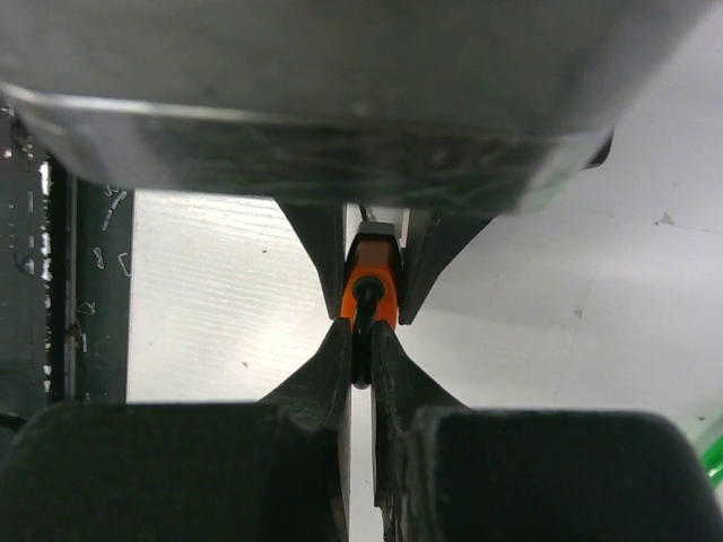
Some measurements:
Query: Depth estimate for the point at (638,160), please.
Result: 8.0 in
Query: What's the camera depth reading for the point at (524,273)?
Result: 8.6 in
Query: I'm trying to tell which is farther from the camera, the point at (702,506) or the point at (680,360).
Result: the point at (680,360)
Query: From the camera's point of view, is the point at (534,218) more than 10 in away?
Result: no
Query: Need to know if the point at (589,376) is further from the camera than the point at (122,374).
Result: no
